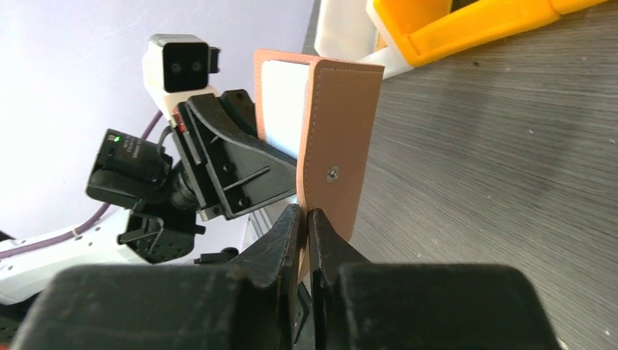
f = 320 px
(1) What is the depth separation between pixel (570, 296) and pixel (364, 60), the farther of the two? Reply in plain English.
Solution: The gap is 15.0 centimetres.
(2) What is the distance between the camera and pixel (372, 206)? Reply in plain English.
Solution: Estimated at 36.2 centimetres.
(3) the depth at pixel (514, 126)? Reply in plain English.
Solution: Looks like 22.2 centimetres.
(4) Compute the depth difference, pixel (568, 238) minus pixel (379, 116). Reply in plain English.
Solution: My estimate is -18.7 centimetres.
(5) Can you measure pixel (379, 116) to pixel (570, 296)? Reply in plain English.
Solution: It's about 24.7 centimetres.
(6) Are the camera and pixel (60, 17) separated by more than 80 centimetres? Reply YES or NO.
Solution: NO.
